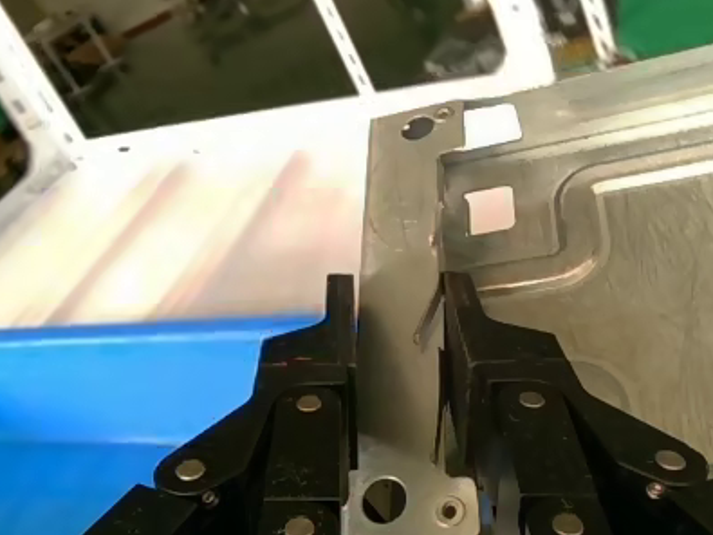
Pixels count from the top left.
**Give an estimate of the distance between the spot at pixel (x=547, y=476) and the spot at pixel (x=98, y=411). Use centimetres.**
About 28.6cm.

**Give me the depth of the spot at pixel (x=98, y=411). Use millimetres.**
I'd say 348mm.

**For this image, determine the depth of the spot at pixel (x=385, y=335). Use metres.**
Somewhere near 0.157m.

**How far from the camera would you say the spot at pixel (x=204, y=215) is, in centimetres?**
It's 53.8cm away.

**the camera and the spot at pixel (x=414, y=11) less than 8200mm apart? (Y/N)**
Y

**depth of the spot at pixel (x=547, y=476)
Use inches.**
Depth: 4.0in.

